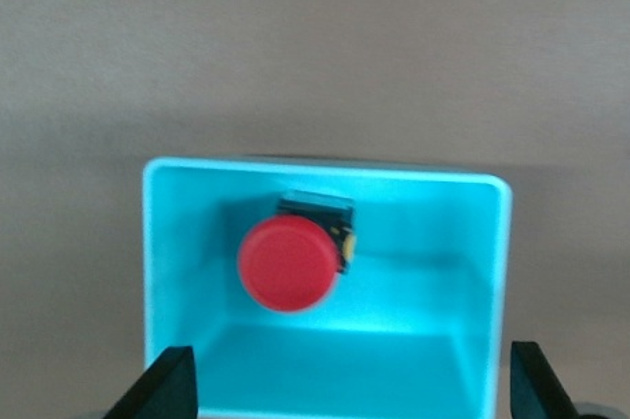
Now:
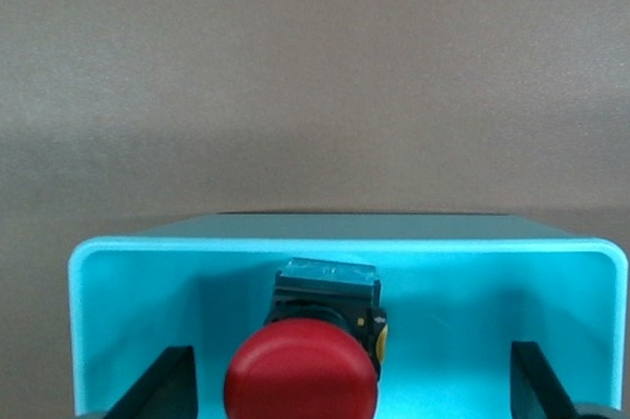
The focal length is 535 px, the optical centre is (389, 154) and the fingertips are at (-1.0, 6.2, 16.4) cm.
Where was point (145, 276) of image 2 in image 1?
[188, 194]
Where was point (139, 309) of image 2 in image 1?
[184, 216]
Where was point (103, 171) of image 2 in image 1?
[157, 120]
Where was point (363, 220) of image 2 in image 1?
[343, 163]
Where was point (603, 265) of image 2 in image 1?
[492, 193]
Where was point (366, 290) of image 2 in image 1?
[341, 211]
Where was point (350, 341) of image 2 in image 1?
[320, 233]
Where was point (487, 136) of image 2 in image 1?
[441, 107]
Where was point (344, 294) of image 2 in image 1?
[325, 211]
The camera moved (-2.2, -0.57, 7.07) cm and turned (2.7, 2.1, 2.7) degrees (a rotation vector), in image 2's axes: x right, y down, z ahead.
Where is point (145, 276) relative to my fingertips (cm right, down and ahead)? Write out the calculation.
Match in image 1: (188, 194)
Lens distortion: small
Without the rotation = (188, 194) rotated by (-2.7, -2.1, -2.7) degrees = (167, 230)
Shift in y = 230 - 276 = -46 px
Pixels from centre = 230 - 154 = 76 px
Depth = (focal length * move down - pixels from centre * move ahead) / shift = (535 * (-0.57) - 76 * 7.07) / (-46) = (-304.95 - 537.32) / (-46) = -842.27 / (-46) = 18.3 cm
Right of the camera = (x - centre x) * depth / focal length = (145 - 389) * 18.3 / 535 = -8.3 cm
Down from the camera = (y - centre y) * depth / focal length = (276 - 154) * 18.3 / 535 = 4.2 cm
Offset = (right, down, depth) - fingertips = (-8.3, 4.2, 18.3) - (-1.0, 6.2, 16.4) = (-7.3, -2.0, 1.9) cm
Between the fingers? no
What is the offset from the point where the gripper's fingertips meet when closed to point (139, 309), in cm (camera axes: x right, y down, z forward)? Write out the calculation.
Match in image 1: (184, 216)
Lens distortion: small
Without the rotation = (184, 216) rotated by (-2.7, -2.1, -2.7) degrees = (163, 253)
Shift in y = 253 - 309 = -56 px
Pixels from centre = 253 - 154 = 99 px
Depth = (focal length * move down - pixels from centre * move ahead) / shift = (535 * (-0.57) - 99 * 7.07) / (-56) = (-304.95 - 699.93) / (-56) = -1004.88 / (-56) = 17.9 cm
Right of the camera = (x - centre x) * depth / focal length = (139 - 389) * 17.9 / 535 = -8.4 cm
Down from the camera = (y - centre y) * depth / focal length = (309 - 154) * 17.9 / 535 = 5.2 cm
Offset = (right, down, depth) - fingertips = (-8.4, 5.2, 17.9) - (-1.0, 6.2, 16.4) = (-7.4, -1.0, 1.5) cm
Between the fingers? no
